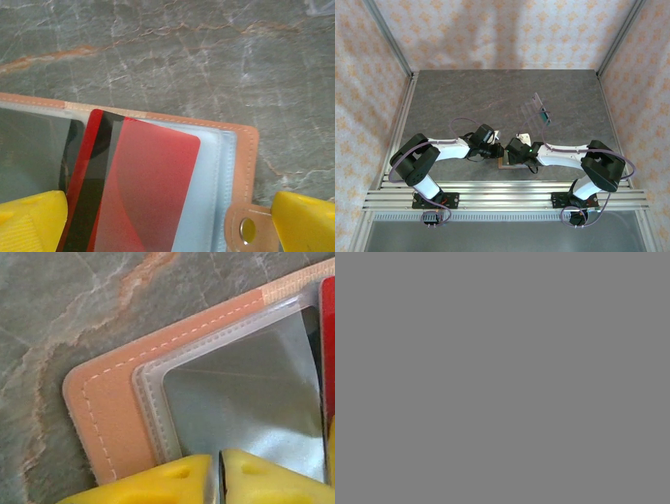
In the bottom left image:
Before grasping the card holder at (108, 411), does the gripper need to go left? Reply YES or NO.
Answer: YES
